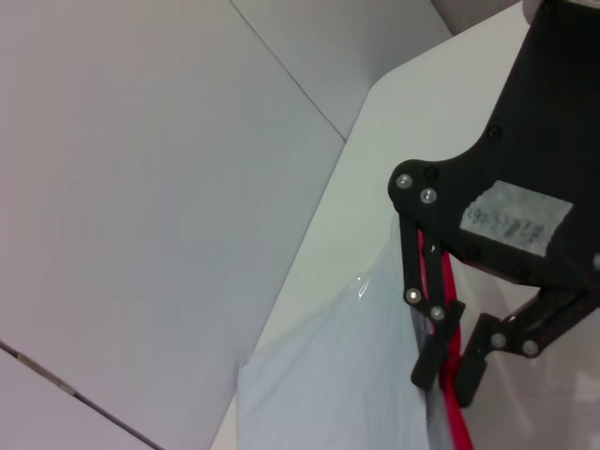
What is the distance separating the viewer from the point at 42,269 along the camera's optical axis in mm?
375

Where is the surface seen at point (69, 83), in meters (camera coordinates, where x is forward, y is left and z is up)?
(0.407, 0.158, 0.101)

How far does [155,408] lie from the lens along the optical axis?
1.379 feet

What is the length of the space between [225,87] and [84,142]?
0.156 metres

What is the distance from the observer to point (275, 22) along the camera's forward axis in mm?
579

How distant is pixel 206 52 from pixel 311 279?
0.222m

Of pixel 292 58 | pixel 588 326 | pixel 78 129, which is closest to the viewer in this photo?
pixel 588 326

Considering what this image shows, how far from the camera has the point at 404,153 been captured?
55.1cm

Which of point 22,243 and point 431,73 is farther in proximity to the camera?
point 431,73

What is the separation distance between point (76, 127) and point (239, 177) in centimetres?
15.6

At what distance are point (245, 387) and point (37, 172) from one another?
22.9 centimetres

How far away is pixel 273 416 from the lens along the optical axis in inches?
16.34

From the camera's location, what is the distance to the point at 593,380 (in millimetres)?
267

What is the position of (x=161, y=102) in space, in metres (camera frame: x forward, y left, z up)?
(0.464, 0.107, 0.101)

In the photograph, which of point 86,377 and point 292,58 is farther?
point 292,58

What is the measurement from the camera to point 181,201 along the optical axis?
1.531ft

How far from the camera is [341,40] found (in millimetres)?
659
